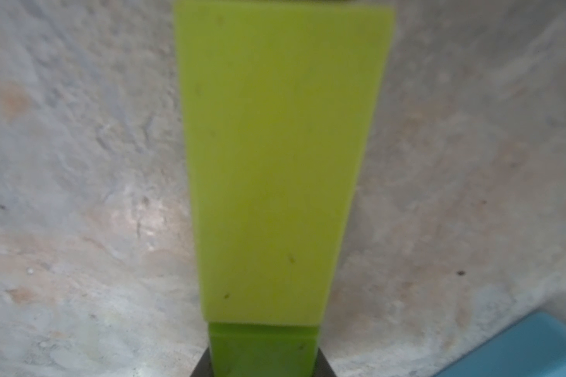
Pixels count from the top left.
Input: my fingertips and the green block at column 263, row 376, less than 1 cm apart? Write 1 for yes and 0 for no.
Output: 0
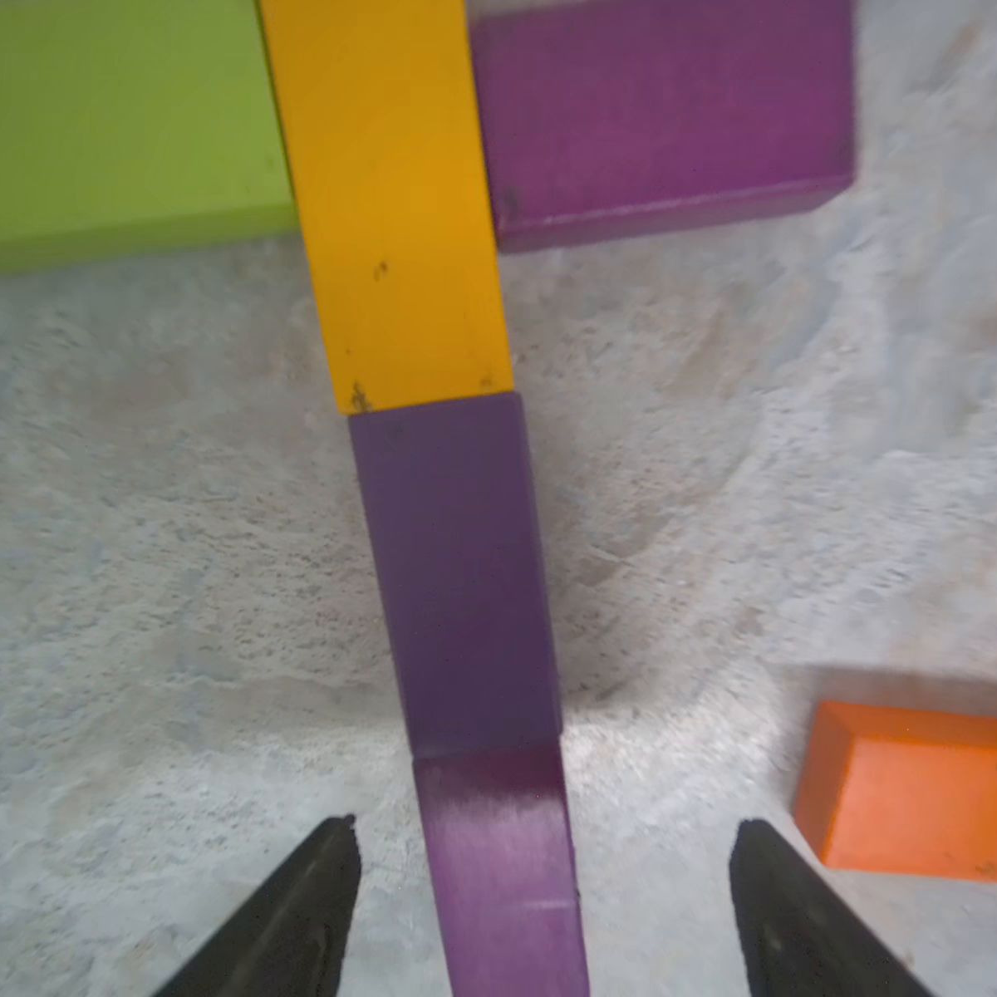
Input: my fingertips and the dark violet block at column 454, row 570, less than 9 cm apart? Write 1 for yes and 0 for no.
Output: 1
